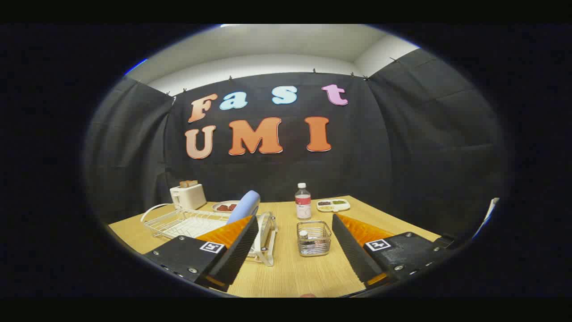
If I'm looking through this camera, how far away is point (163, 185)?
91.2 cm
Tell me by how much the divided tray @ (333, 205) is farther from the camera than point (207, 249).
60.8 cm
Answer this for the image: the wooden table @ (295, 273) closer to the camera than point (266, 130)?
yep
